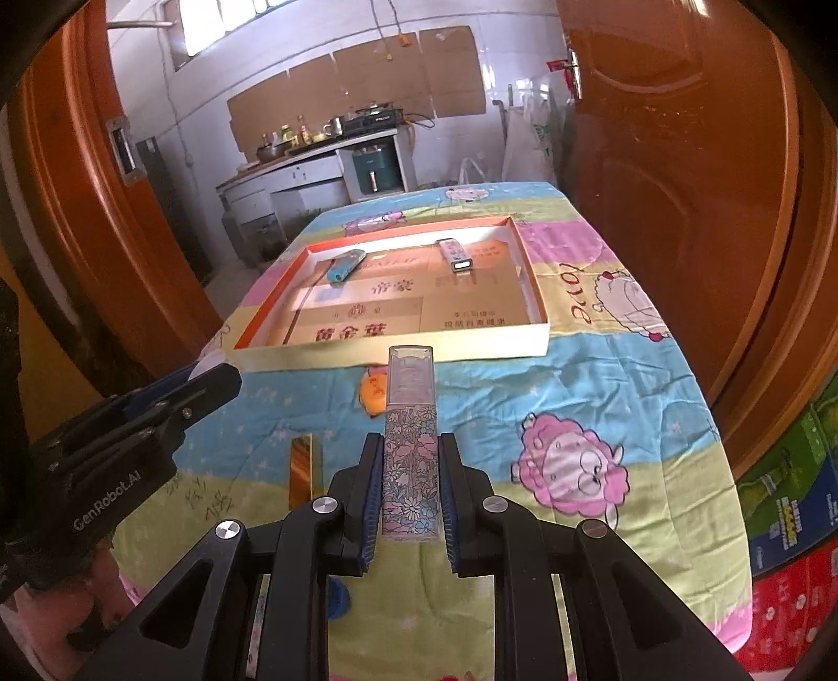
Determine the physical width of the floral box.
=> 1.9 cm
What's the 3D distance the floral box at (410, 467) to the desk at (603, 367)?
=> 19.8 cm
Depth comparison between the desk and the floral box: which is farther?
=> the desk
